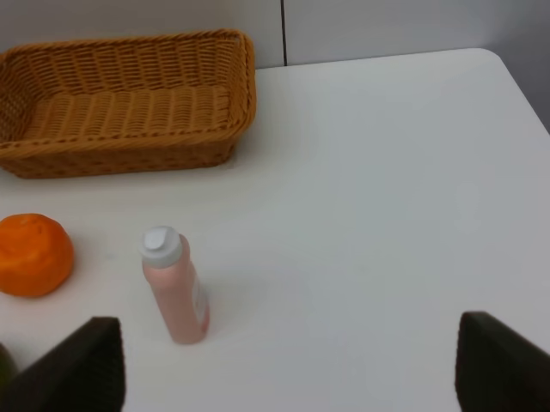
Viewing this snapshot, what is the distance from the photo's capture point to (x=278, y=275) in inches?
18.09

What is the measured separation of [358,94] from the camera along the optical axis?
0.636m

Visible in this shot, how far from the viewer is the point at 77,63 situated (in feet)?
2.044

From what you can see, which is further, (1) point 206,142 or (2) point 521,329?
(1) point 206,142

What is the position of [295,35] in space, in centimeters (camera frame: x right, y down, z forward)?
(2.3, -21.4, 65.4)

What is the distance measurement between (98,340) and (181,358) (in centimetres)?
33.0

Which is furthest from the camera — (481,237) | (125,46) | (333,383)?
(125,46)

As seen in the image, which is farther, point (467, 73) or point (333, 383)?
point (467, 73)

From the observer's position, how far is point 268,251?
479 millimetres

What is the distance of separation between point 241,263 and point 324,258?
7.5cm

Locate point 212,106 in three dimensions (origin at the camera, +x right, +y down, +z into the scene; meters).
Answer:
(-0.077, -0.121, 0.629)

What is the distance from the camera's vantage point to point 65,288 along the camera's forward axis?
0.460 meters

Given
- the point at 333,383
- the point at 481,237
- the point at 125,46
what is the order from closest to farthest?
the point at 333,383, the point at 481,237, the point at 125,46

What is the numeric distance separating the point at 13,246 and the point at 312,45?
42.4 cm

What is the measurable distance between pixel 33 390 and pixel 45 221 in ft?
1.325

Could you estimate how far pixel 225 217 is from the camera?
1.670ft

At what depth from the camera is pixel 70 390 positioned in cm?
8.7

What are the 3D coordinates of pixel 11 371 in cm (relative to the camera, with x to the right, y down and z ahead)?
(-19.1, 11.8, 38.0)

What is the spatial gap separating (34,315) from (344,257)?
0.269 m

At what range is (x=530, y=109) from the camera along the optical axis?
0.604 m

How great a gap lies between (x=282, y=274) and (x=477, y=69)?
394 mm

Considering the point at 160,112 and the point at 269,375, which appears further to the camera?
the point at 160,112

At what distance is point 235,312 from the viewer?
437 mm
